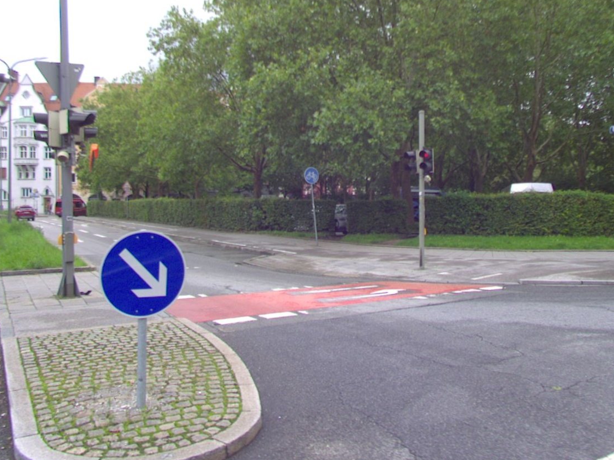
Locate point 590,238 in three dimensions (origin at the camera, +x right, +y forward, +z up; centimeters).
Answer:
(1087, 2091, -32)

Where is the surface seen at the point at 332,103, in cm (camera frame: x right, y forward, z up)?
(83, 1754, 396)

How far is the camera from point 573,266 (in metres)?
13.8

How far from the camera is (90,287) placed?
10.9 metres

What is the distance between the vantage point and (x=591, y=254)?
16.8 meters

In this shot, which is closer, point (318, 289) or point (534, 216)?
point (318, 289)

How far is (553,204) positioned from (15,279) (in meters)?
18.6

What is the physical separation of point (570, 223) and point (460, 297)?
45.0 feet

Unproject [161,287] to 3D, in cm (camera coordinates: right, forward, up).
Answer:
(-288, 1113, -111)

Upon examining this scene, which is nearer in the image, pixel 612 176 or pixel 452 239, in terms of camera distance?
pixel 452 239

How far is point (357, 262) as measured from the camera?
15278 mm

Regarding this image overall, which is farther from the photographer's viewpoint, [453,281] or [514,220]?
[514,220]

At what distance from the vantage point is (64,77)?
9163 millimetres

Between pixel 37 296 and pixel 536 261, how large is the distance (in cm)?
1208

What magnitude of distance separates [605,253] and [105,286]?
48.1ft

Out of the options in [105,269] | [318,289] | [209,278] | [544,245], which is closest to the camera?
[318,289]

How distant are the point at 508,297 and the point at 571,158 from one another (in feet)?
138

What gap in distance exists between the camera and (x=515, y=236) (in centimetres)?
2202

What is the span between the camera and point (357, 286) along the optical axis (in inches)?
442

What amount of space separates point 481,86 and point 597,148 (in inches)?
1497

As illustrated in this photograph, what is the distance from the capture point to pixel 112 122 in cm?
5676

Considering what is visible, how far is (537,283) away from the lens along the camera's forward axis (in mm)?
11175

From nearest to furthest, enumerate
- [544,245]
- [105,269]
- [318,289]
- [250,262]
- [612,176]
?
1. [318,289]
2. [105,269]
3. [250,262]
4. [544,245]
5. [612,176]
